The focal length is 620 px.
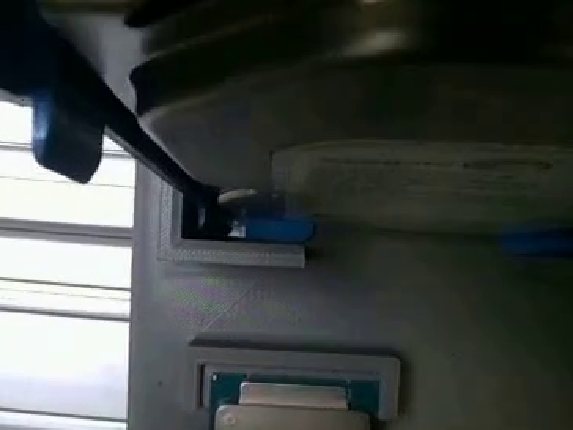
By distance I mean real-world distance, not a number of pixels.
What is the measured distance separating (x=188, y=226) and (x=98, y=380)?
6.9 centimetres

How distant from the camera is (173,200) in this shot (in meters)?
0.132

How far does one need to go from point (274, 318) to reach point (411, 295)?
0.125ft

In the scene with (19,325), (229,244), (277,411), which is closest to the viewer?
(229,244)

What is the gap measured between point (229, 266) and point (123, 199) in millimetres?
37

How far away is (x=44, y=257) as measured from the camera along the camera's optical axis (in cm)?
17.7

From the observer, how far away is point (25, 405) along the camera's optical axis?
174 mm

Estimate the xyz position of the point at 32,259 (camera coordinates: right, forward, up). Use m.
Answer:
(-0.074, 0.177, -0.013)

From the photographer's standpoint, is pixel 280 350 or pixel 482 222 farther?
pixel 280 350

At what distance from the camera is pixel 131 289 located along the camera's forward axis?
0.557 ft

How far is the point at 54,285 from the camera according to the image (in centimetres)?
17.6

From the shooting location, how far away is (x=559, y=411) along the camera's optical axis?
0.170 meters

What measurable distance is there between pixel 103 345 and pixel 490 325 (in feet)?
0.359

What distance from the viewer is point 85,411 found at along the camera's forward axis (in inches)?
6.85

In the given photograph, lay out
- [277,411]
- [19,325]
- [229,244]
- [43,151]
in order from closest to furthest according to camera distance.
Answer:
[43,151] → [229,244] → [277,411] → [19,325]

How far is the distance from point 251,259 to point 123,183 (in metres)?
0.062

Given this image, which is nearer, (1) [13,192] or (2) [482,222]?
(2) [482,222]

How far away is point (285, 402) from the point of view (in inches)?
6.12

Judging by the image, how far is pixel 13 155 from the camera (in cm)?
17.8

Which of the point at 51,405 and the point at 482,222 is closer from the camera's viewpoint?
the point at 482,222

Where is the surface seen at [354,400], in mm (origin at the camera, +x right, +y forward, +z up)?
(18, 159, -48)

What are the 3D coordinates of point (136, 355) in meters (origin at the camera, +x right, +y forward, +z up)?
(-0.042, 0.168, -0.039)
